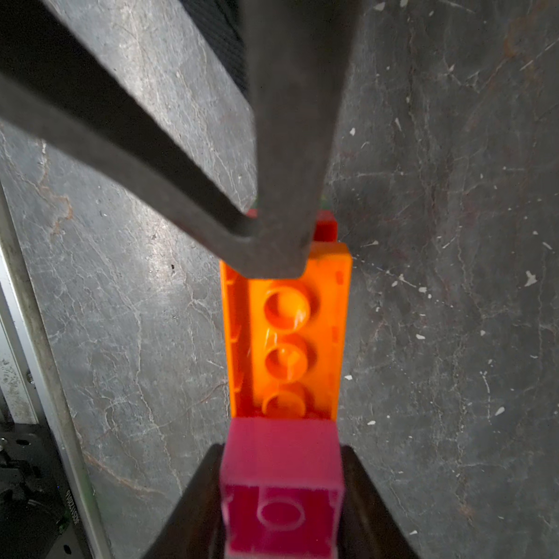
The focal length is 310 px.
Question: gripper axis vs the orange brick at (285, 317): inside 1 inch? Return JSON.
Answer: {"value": false}

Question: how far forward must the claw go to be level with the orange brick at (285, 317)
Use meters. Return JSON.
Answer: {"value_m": 0.006}

